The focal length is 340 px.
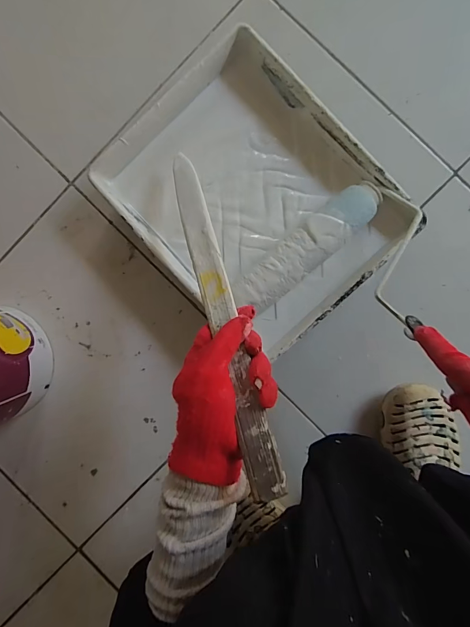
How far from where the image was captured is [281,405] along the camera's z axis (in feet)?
1.669

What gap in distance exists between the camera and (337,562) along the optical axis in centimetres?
24.6

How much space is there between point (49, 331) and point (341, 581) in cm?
47.6

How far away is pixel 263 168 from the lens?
0.463 m

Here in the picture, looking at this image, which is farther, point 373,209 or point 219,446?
point 373,209

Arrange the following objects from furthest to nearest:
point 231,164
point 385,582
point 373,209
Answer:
point 231,164, point 373,209, point 385,582

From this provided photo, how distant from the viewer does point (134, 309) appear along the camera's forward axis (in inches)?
20.14

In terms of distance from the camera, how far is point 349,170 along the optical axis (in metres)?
0.451

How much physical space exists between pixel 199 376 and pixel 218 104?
0.382 meters

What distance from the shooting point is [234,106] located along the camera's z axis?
0.456m

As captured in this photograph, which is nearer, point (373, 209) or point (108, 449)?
point (373, 209)

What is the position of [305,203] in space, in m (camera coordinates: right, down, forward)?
(0.096, -0.151, 0.459)

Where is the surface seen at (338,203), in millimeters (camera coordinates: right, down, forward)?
(129, -136, 418)

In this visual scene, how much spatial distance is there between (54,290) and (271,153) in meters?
0.383

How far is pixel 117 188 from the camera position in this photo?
1.501ft

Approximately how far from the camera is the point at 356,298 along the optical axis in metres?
0.493

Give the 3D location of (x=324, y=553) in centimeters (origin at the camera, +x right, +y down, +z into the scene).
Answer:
(6.4, 17.1, 24.6)

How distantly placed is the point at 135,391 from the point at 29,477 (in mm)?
219

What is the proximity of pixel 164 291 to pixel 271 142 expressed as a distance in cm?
25.8

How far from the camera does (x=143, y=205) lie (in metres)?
0.470

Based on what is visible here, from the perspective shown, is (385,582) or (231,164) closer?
(385,582)

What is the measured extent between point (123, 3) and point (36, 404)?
2.021ft

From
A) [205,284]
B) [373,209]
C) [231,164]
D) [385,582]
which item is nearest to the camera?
[385,582]
